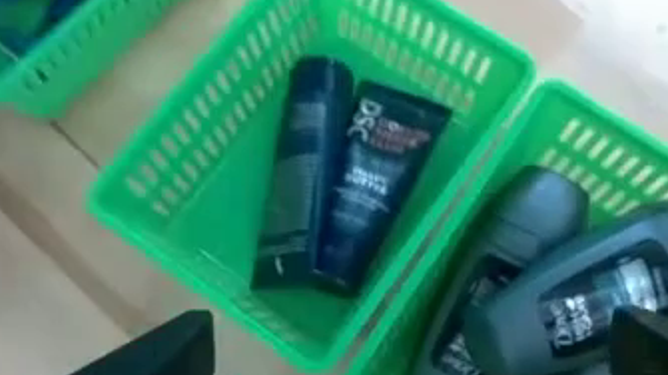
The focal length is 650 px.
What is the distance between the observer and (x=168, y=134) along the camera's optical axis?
0.266m

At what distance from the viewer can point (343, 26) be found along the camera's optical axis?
0.316 meters

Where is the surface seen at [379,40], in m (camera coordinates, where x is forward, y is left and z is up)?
(0.307, -0.022, 0.067)

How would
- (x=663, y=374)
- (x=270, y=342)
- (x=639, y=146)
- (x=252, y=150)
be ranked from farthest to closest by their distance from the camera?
(x=252, y=150)
(x=639, y=146)
(x=270, y=342)
(x=663, y=374)

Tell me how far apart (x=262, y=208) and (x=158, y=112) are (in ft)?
0.226

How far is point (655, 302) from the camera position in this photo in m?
0.218

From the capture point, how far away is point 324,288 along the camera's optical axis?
274 mm

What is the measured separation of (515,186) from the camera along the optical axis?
0.265 m

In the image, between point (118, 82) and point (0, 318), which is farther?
point (118, 82)

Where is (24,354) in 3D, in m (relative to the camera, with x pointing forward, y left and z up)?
(0.286, 0.135, -0.073)

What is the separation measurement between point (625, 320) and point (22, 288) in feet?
0.885

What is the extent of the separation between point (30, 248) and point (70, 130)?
59 mm

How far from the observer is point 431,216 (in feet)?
0.787

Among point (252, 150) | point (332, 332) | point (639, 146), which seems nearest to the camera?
point (639, 146)

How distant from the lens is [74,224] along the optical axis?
0.996 ft

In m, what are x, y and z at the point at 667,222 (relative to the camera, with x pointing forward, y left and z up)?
(0.232, -0.122, -0.013)

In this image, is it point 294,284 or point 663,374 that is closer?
point 663,374

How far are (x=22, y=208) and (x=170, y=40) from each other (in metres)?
0.106

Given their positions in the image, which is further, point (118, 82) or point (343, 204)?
point (118, 82)

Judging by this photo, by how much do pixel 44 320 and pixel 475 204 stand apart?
7.64 inches

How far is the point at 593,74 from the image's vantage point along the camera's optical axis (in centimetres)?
32.2

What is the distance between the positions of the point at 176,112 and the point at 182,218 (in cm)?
5.8

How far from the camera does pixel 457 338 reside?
0.821 ft
